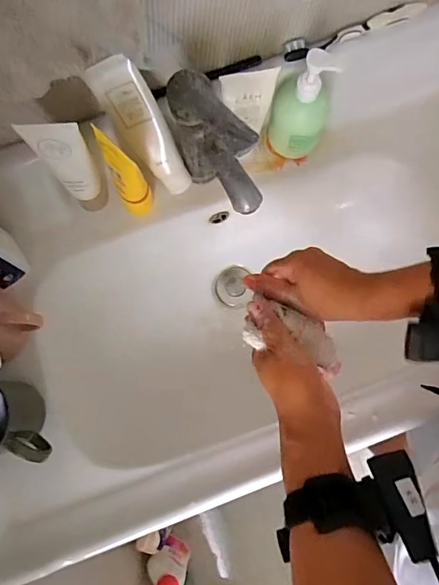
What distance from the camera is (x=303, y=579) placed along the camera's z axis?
0.914 ft

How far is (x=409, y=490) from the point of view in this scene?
30.8 cm

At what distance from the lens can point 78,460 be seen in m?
0.519

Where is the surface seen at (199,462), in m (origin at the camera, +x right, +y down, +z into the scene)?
(-0.023, 0.194, 0.503)

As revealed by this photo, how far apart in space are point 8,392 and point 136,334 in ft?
0.594

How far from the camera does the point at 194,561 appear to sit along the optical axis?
1.306 meters

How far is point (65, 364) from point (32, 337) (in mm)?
52

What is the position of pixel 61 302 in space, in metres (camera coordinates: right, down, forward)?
(-0.208, 0.013, 0.576)

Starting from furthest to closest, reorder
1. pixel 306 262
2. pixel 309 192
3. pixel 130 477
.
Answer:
pixel 309 192 → pixel 130 477 → pixel 306 262

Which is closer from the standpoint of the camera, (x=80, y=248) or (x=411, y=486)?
(x=411, y=486)

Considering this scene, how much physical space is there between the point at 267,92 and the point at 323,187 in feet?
0.616

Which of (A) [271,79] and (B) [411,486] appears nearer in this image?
(B) [411,486]

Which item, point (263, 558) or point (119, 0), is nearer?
point (119, 0)

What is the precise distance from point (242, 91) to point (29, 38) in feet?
0.813

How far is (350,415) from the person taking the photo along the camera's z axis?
1.650 feet

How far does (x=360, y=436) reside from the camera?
1.597 ft

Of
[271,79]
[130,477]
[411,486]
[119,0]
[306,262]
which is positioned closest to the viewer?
[119,0]

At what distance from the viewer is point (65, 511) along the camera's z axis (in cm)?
49.0

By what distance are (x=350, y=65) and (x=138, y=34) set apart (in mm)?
343

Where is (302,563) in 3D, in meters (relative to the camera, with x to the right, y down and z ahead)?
(0.054, 0.176, 0.287)

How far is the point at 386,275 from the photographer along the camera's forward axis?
0.396 metres

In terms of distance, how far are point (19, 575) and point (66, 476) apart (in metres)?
0.101

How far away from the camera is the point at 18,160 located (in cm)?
52.4
